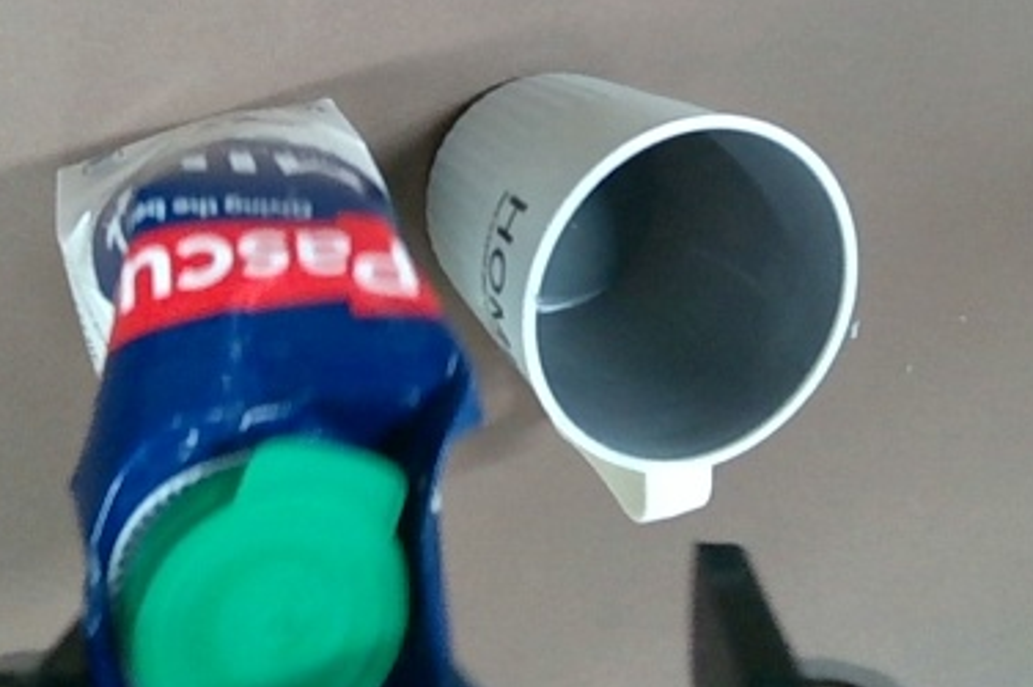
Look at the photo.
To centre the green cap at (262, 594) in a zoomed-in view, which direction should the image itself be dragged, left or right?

Right

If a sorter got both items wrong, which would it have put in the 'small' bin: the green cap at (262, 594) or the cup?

The cup

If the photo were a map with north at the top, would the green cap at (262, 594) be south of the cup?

Yes

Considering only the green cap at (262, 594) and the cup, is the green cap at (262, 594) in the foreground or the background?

The foreground

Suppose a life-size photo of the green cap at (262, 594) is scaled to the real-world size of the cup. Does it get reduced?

No

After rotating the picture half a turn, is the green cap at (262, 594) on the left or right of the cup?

Right

